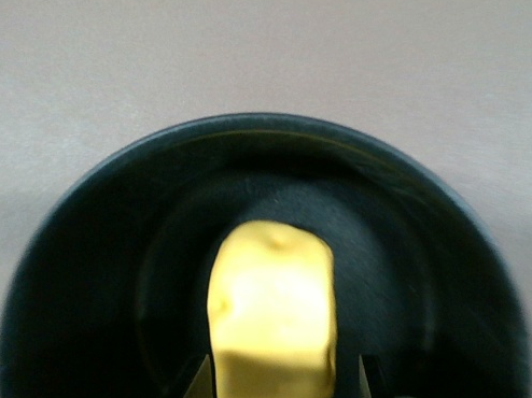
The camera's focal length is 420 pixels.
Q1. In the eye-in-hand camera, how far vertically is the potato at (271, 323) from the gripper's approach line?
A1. Go 1.9 cm up.

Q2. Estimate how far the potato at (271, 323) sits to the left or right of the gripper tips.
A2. It comes to 0.5 cm to the left.

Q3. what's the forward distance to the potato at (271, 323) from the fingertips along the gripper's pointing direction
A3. About 0.5 cm.

